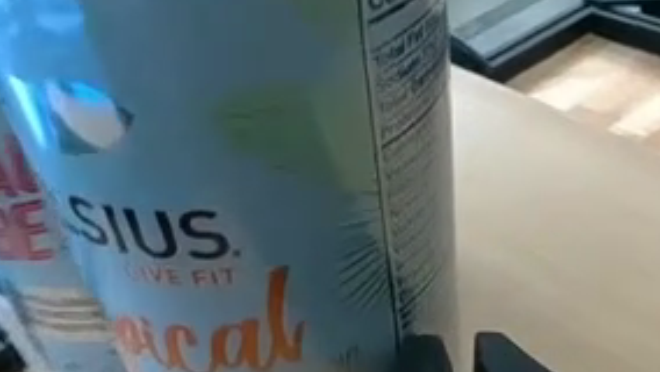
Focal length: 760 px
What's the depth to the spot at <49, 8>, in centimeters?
8.1 cm
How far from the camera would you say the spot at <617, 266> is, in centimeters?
20.8 cm
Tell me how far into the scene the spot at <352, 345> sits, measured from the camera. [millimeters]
106 mm
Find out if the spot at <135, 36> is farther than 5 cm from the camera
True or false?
true
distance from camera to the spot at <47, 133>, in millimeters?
92 mm
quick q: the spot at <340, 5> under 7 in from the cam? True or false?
true
